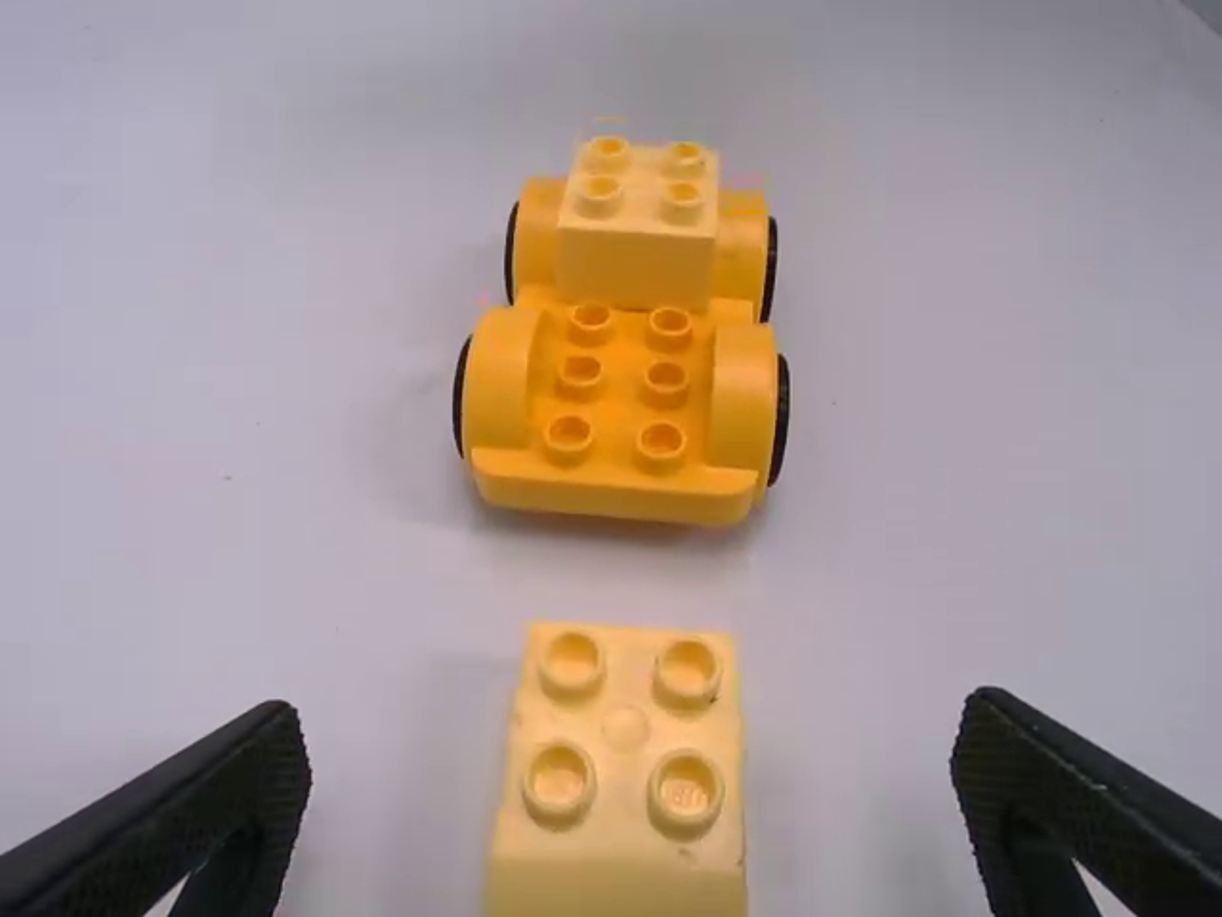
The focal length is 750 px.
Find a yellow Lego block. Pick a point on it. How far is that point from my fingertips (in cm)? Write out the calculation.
Where the fingertips would meet: pixel (631, 736), depth ≈ 9.5 cm
Yellow Lego block: pixel (621, 801), depth ≈ 9.6 cm
Ahead = object depth - fingertip depth = 9.6 - 9.5 = 0.1 cm
Right of the fingertips ≈ -0.1 cm
Down from the fingertips ≈ 0.9 cm
Straight-line distance = √(ahead² + right² + down²) = √(0.1² + (-0.1)² + 0.9²) = 0.9 cm
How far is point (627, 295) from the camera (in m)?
0.15
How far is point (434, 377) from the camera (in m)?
0.17
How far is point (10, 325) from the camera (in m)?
0.18
